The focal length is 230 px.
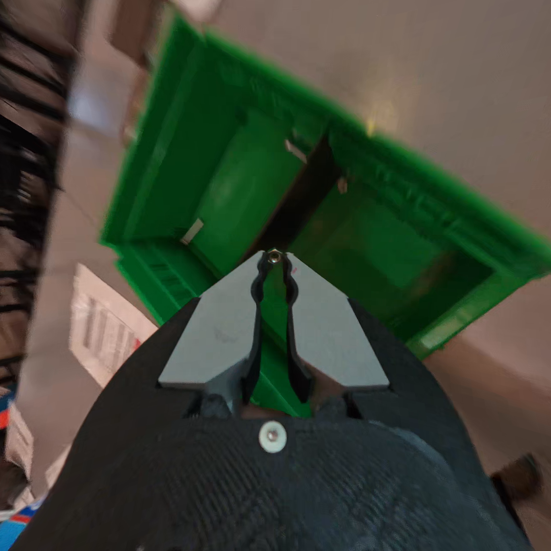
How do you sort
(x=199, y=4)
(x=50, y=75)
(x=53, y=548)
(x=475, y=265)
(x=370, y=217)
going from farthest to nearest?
(x=50, y=75) > (x=199, y=4) > (x=370, y=217) > (x=475, y=265) > (x=53, y=548)

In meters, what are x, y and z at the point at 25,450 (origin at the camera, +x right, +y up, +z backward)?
(-0.794, -0.556, -0.735)

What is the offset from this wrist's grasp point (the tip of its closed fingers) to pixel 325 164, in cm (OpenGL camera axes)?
(4.0, 7.3, -3.0)

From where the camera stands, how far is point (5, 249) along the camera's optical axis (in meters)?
2.66

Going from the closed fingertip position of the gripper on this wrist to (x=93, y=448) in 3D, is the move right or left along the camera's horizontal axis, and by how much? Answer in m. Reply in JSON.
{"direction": "left", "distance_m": 0.040}

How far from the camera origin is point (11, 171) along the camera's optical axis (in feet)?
4.83

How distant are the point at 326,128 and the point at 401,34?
0.438 ft

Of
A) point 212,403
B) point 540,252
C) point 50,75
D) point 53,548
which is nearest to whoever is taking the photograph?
point 53,548

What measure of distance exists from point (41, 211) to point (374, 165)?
2822mm

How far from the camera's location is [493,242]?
121 millimetres

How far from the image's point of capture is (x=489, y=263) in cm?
14.3

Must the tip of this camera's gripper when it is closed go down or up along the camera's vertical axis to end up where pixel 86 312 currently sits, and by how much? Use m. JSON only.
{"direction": "down", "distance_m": 0.092}

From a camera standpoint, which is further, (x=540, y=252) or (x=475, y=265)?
(x=475, y=265)

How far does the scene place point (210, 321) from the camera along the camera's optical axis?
84 millimetres

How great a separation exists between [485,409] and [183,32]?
384 mm

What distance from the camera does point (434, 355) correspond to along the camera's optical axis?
20.6cm

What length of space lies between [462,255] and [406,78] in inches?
6.12

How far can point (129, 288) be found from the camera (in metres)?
0.41

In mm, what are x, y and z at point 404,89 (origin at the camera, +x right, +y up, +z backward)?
(109, 158, -196)

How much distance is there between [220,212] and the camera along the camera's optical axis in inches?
11.60

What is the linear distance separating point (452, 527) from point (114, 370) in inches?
22.09

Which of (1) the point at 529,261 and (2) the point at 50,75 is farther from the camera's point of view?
(2) the point at 50,75

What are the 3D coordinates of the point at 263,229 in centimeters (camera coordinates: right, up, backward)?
(-1.0, 3.7, -18.5)

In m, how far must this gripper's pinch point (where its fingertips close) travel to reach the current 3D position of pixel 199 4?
0.34

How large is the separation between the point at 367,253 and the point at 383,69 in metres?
0.16

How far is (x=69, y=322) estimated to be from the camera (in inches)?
20.52

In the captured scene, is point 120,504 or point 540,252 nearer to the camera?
point 120,504
